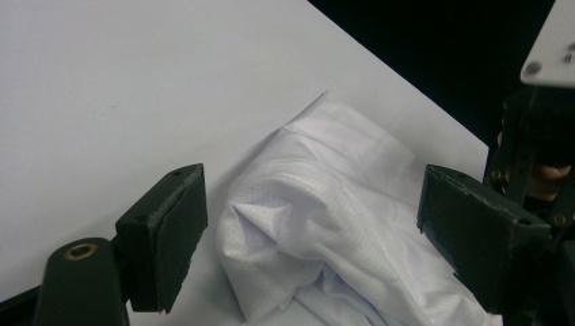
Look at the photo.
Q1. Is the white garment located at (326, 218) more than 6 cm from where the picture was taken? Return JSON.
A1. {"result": true}

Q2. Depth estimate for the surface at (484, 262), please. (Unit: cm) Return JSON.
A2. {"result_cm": 7.2}

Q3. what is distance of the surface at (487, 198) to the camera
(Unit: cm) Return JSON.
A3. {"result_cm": 7.4}

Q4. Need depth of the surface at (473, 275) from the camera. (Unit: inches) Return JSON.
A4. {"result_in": 3.0}

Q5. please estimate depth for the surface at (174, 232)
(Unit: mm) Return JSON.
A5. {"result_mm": 73}

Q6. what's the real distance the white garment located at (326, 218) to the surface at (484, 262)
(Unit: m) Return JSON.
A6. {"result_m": 0.061}

